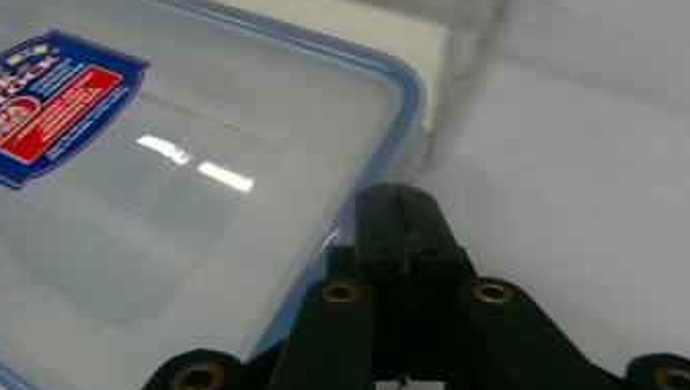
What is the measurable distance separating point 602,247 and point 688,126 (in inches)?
3.19

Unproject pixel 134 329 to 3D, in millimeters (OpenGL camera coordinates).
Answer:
(-77, -49, -162)

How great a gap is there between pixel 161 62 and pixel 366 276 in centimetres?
19.5

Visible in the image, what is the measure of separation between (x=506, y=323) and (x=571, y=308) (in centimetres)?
11.2

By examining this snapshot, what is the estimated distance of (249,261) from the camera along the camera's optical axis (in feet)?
0.570

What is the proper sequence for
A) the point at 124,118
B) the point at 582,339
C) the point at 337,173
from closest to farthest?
the point at 582,339, the point at 337,173, the point at 124,118

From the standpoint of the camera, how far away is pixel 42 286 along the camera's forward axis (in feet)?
0.563

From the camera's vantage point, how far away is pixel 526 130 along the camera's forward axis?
7.91 inches

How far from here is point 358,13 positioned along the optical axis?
23.5 centimetres

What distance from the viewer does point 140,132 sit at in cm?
20.6

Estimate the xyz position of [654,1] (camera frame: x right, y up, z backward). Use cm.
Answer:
(17.1, 10.7, -24.6)

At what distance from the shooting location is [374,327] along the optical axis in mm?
65

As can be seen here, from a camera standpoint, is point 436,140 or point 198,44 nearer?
point 436,140

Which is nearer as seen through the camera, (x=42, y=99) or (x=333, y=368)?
(x=333, y=368)

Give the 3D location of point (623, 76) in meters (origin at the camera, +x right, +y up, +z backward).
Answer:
(0.136, 0.058, -0.218)

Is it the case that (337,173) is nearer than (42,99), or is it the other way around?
(337,173)

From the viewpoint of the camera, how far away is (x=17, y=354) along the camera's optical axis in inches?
6.08

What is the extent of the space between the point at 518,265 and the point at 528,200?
0.030 metres

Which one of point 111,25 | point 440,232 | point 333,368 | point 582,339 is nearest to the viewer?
point 333,368

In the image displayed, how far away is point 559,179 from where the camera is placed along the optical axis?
187mm

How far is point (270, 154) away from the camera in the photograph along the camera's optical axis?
0.197 meters

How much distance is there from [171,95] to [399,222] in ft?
0.543

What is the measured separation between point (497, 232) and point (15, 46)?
26.1 cm
